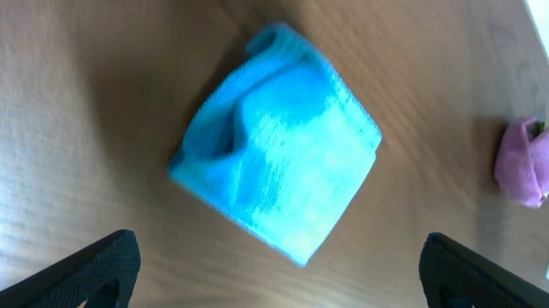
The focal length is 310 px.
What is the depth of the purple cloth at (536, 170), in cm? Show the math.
Physical size ≈ 12.2 cm
Edge pixels: (535, 207), (537, 136)
Size in the image = √((537 − 535)² + (207 − 136)²) = 71 px
Depth = focal length × physical size / size in the image = 310 × 12.2 / 71 = 53.3 cm
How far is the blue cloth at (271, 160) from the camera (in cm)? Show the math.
Physical size ≈ 12.1 cm
Edge pixels: (231, 219), (334, 70)
Size in the image = √((334 − 231)² + (219 − 70)²) = 181 px
Depth = focal length × physical size / size in the image = 310 × 12.1 / 181 = 20.7 cm
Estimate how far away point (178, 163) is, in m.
0.19
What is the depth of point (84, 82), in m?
0.17
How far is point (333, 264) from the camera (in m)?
0.32
